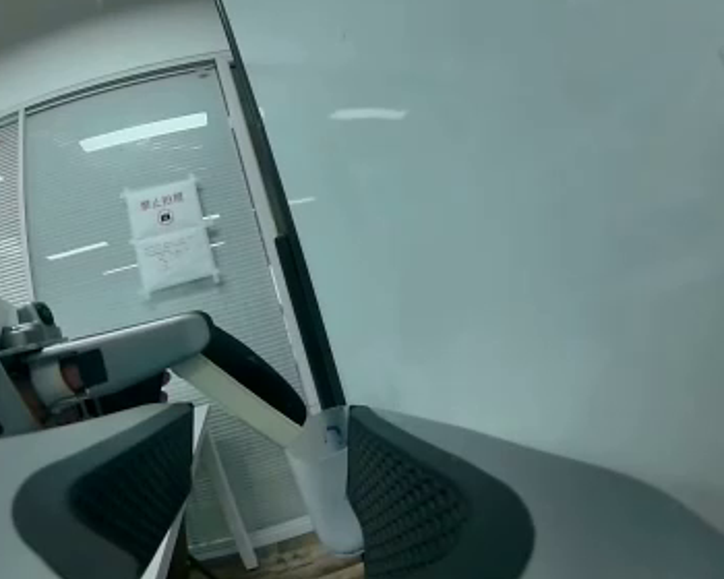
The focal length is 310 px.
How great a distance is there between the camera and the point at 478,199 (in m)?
0.12

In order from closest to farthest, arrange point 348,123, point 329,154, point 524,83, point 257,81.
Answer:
point 524,83, point 348,123, point 329,154, point 257,81

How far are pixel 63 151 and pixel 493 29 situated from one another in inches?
65.76

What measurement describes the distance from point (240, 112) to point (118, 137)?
59.0cm

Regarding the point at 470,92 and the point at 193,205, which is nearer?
the point at 470,92

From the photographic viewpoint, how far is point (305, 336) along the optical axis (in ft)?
0.99

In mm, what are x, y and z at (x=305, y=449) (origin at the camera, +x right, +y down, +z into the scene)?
(-35, 112, 205)

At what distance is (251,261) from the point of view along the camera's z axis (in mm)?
1236

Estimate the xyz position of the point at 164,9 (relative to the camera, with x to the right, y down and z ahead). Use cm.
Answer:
(-97.5, -155.7, 108.8)

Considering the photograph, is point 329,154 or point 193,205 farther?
point 193,205

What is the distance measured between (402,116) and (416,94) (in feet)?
0.04

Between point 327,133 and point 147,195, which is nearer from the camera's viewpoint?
point 327,133

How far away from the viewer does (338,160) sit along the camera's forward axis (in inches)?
7.50

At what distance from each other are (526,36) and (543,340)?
0.324 ft

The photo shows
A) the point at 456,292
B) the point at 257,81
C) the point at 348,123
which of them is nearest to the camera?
the point at 456,292

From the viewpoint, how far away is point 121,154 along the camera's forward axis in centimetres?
101.8

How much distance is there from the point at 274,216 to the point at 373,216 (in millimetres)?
1195

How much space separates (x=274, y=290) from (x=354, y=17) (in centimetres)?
120.6

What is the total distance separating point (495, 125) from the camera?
0.331 feet

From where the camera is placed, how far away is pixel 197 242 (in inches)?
44.92

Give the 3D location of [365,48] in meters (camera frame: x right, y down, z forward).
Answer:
(0.008, -0.119, 0.134)

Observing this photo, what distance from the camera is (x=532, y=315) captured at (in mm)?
114

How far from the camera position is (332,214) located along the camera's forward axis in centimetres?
21.9
